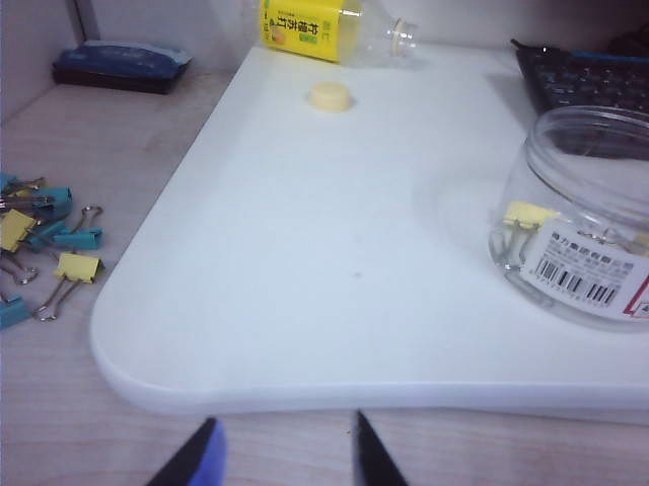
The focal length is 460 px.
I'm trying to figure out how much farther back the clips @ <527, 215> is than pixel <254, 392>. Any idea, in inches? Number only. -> 1.1
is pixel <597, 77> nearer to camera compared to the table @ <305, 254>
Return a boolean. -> false
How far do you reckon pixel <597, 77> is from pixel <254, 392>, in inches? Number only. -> 14.8
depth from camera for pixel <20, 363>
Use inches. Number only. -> 9.6
